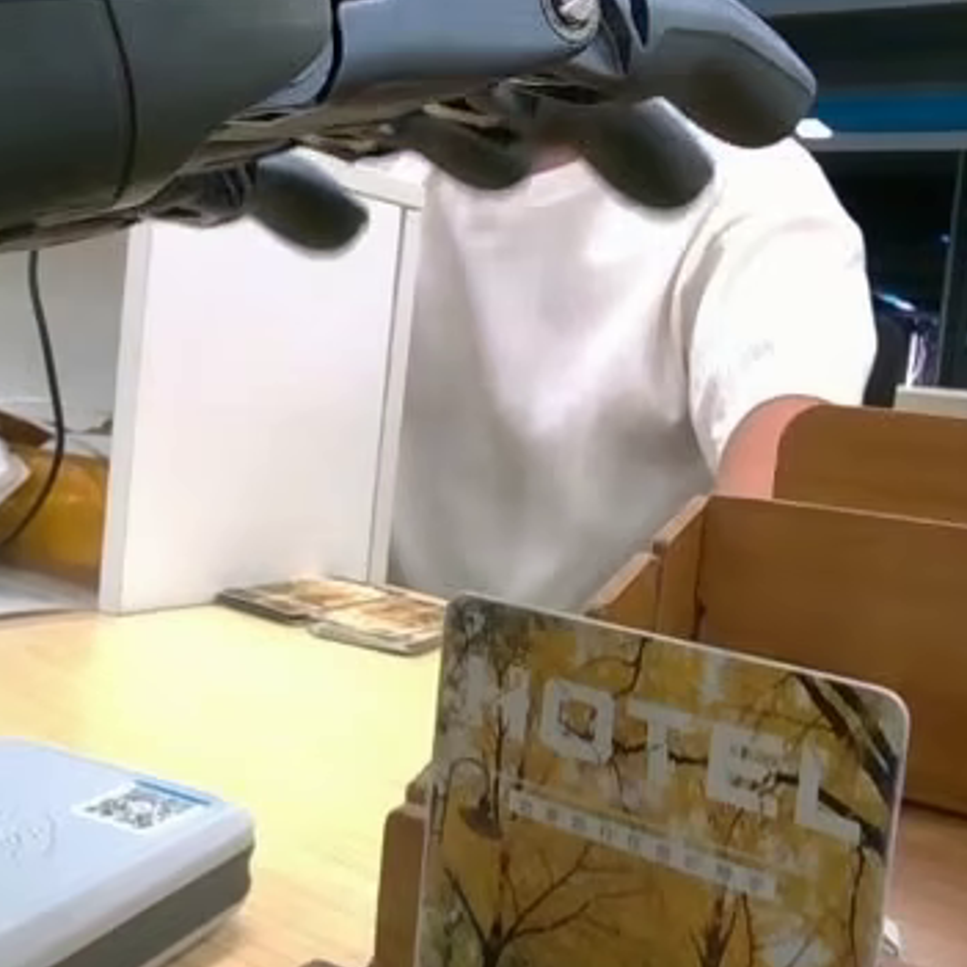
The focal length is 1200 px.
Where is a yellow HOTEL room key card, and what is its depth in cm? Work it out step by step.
Location: (662, 858)
Endpoints: (424, 828), (886, 889)
Apparent span = √((886 - 424)² + (889 - 828)²) = 466 px
True span ≈ 5.0 cm
Distance from the camera = focal length × true span / apparent span = 1200 × 5.0 / 466 = 12.9 cm
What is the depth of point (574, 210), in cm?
83.0
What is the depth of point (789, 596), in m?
0.21
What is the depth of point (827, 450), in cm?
23.7
